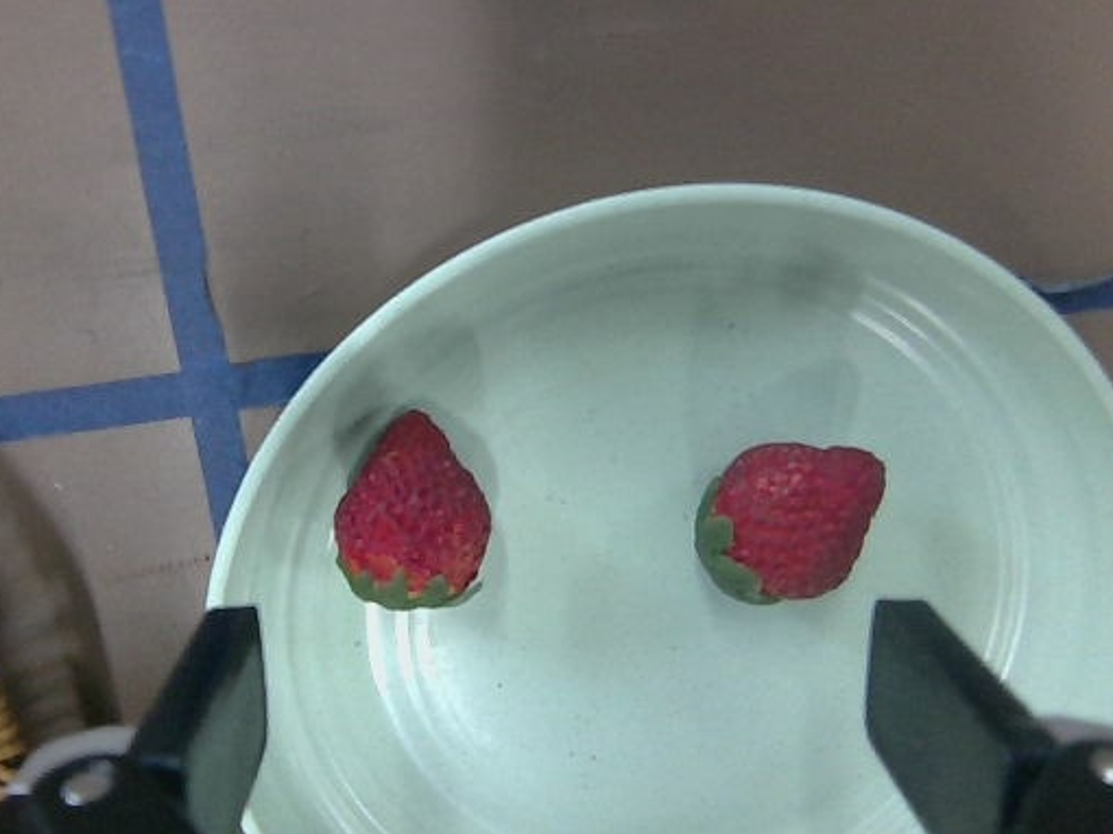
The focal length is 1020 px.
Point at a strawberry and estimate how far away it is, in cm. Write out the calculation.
Location: (786, 514)
Edges: (697, 523), (869, 523)
Size in the image = 869 - 697 = 172 px
Physical size ~ 3.3 cm
Distance = focal length * physical size / size in the image = 1020 * 3.3 / 172 = 19.6 cm
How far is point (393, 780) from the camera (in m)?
0.226
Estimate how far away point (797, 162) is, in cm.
20.8
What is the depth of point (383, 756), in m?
0.224
